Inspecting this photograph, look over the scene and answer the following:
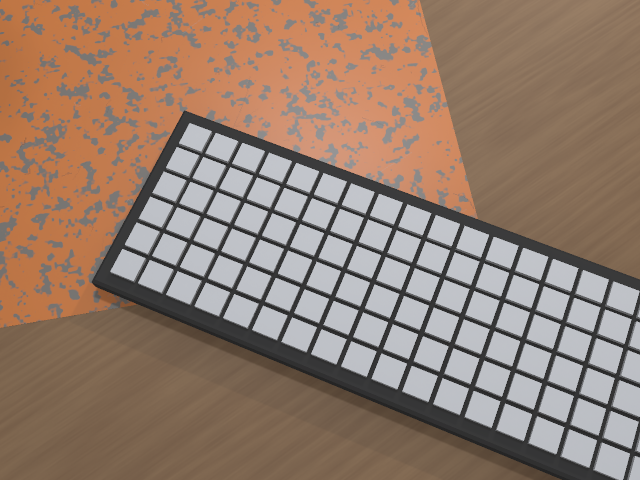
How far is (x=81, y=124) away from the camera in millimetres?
537

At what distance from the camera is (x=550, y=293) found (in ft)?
1.560

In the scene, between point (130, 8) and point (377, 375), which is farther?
point (130, 8)

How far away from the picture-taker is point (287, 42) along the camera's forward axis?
0.559 m

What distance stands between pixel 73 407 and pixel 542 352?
279 mm

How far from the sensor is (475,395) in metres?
0.454

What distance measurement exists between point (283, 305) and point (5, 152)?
22.0cm

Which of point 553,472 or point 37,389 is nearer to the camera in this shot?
point 553,472

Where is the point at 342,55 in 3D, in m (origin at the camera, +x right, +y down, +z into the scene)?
(0.016, -0.130, 0.555)

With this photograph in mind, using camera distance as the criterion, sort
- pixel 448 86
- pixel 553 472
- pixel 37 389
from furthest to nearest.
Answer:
pixel 448 86 → pixel 37 389 → pixel 553 472

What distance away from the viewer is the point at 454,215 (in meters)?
0.497

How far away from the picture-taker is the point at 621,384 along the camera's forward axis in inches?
17.95

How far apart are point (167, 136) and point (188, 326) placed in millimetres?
134

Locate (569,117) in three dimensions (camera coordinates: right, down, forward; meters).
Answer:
(0.170, -0.083, 0.537)

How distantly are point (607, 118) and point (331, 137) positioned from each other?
18.8cm

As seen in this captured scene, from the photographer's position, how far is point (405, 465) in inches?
18.00

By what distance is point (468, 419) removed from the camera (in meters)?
0.452
